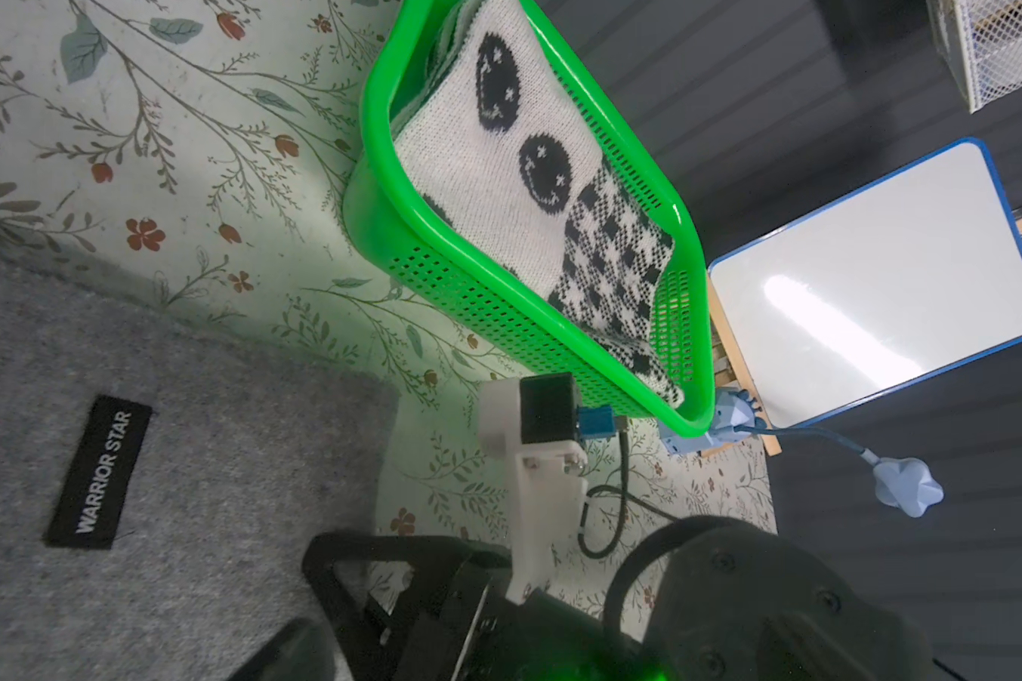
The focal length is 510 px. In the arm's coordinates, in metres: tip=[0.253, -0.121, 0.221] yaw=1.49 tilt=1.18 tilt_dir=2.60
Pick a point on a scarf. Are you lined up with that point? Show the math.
Scarf: at (498, 158)
Going straight down, the gripper lands at: (220, 649)
Gap right in the picture ≈ 0.101 m
Gap up in the picture ≈ 0.310 m
Picture right, in the arm's axes = (cos(yaw), sin(yaw)) = (cos(1.49), sin(1.49)) = (0.081, 0.997)
Picture up, in the arm's axes = (-sin(yaw), cos(yaw)) = (-0.997, 0.081)
Move = gap right × picture right + gap up × picture up = 0.101 × (0.081, 0.997) + 0.310 × (-0.997, 0.081) = (-0.301, 0.126) m
Goal = tip + move = (0.253, -0.121) + (-0.301, 0.126) = (-0.048, 0.005) m
Distance to move = √((-0.301)² + 0.126²) = 0.326 m
Lined up (within 0.02 m)? 0.326 ≥ 0.02, so no
